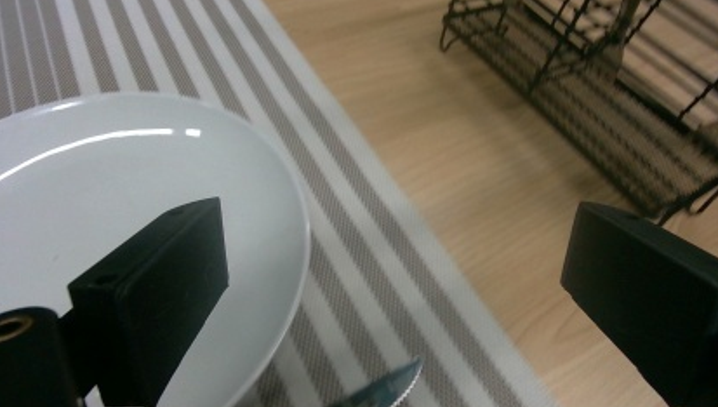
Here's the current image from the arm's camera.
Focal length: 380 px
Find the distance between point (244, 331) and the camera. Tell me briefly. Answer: In this image, the depth of point (244, 331) is roughly 0.17 metres.
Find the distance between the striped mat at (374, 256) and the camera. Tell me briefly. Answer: In this image, the depth of the striped mat at (374, 256) is roughly 0.20 metres.
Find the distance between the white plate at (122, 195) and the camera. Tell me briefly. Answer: In this image, the depth of the white plate at (122, 195) is roughly 0.20 metres.
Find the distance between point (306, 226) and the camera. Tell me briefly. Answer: In this image, the depth of point (306, 226) is roughly 0.19 metres.
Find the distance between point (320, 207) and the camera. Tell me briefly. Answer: In this image, the depth of point (320, 207) is roughly 0.22 metres.
